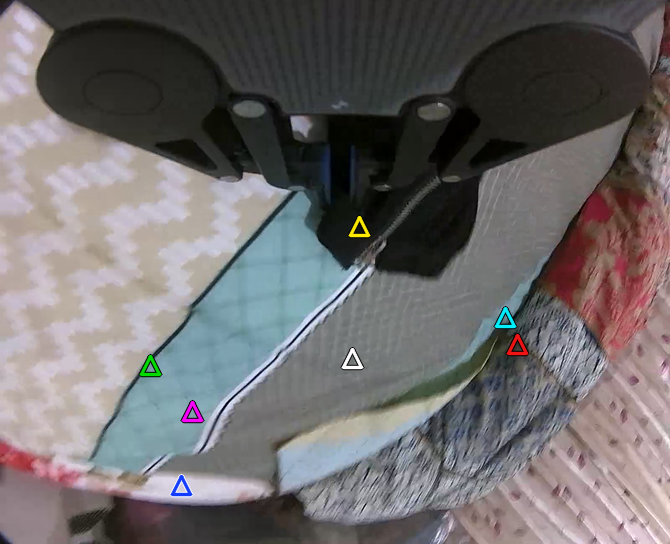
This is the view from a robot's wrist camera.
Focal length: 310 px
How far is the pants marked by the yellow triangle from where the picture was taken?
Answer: 137 millimetres
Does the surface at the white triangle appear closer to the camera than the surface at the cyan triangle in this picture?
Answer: Yes
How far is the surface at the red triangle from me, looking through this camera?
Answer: 439 millimetres
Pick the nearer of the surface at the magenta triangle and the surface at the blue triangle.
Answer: The surface at the magenta triangle
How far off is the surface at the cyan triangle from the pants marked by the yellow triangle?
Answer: 408 millimetres
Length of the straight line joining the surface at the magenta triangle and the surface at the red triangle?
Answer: 461 millimetres
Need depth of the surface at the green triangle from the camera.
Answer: 172 millimetres
